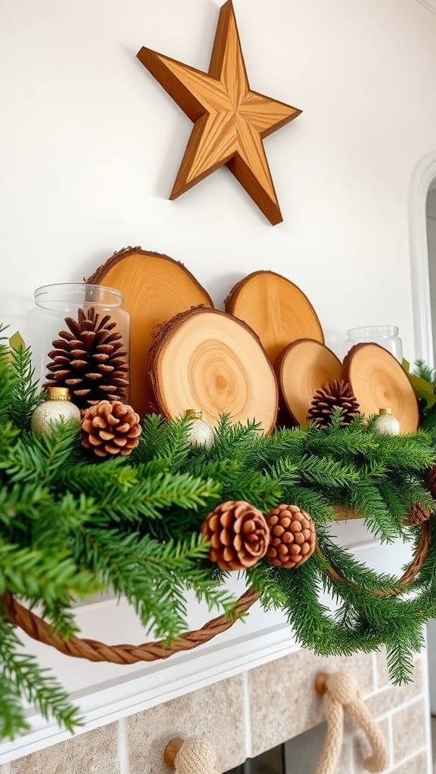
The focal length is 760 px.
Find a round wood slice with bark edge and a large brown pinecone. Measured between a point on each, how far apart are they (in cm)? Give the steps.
Round wood slice with bark edge: pixel (148, 305), depth ≈ 94.2 cm
Large brown pinecone: pixel (89, 360), depth ≈ 76.9 cm
Gap in the image plane ≈ 8.5 cm
Depth gap = 94.2 - 76.9 = 17.3 cm
Distance = √(gap in the image plane² + depth gap²) = √(8.5² + 17.3²) = 19.3 cm
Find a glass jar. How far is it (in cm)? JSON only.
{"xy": [69, 308], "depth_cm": 85.0}
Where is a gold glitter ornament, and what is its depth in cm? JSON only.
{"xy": [54, 411], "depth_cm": 70.5}
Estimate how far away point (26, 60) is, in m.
0.92
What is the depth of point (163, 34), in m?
1.06
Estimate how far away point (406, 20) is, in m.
1.50
